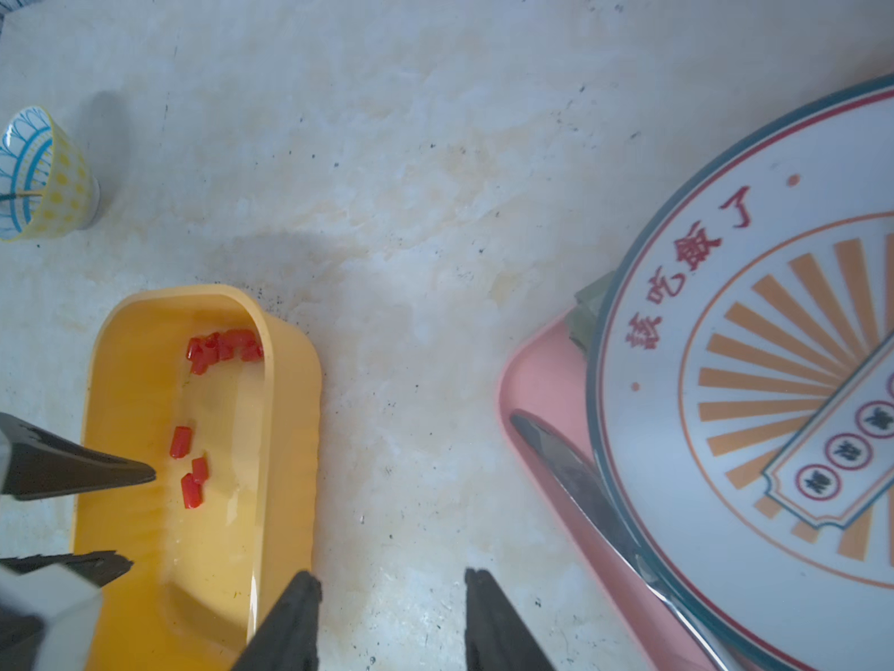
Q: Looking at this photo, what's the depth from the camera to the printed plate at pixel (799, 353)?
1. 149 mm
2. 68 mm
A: 1
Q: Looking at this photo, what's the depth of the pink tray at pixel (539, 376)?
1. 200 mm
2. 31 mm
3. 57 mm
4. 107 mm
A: 1
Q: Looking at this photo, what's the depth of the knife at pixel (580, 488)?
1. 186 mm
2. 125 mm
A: 1
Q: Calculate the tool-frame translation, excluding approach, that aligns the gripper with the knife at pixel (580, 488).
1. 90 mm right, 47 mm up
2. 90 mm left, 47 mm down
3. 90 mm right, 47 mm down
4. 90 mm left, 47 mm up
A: 3
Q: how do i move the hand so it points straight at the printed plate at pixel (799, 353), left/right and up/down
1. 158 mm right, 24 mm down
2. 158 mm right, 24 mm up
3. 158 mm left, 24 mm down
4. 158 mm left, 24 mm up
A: 2
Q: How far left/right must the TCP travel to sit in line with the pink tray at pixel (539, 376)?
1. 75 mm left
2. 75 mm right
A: 2
